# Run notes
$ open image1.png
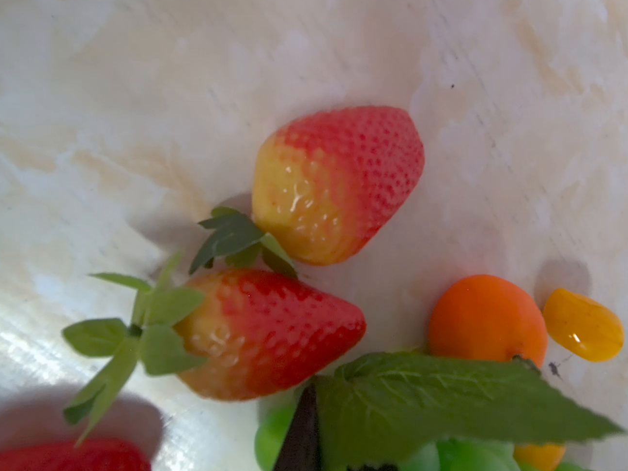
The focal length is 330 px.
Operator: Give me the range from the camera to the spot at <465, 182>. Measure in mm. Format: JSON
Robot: {"estimate_mm": 129}
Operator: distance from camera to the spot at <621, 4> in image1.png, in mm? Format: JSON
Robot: {"estimate_mm": 142}
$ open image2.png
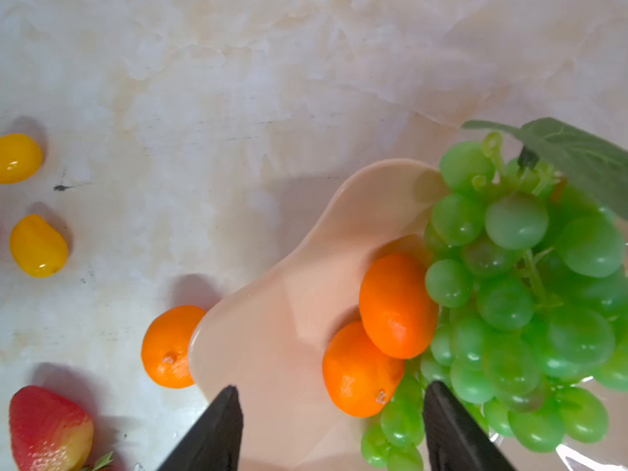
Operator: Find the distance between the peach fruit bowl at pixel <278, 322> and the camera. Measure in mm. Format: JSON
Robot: {"estimate_mm": 164}
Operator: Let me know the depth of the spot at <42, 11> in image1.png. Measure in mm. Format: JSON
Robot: {"estimate_mm": 86}
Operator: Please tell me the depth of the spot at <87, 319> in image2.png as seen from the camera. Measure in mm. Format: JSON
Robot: {"estimate_mm": 230}
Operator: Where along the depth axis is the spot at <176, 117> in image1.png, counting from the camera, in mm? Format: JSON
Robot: {"estimate_mm": 98}
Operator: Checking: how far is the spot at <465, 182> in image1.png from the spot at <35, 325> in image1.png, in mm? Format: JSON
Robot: {"estimate_mm": 149}
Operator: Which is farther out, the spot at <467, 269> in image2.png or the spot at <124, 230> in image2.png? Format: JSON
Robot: {"estimate": "spot at <124, 230> in image2.png"}
